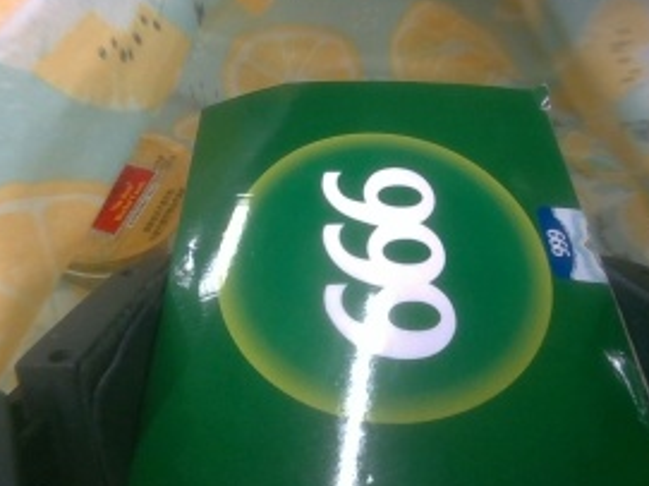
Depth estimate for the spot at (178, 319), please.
Approximately 7.5 centimetres.
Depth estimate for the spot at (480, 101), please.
Approximately 9.3 centimetres.
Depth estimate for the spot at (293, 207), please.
Approximately 8.1 centimetres.
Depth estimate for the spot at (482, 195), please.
Approximately 8.3 centimetres.
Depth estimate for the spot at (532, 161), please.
Approximately 8.8 centimetres.
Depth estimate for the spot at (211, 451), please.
Approximately 6.7 centimetres.
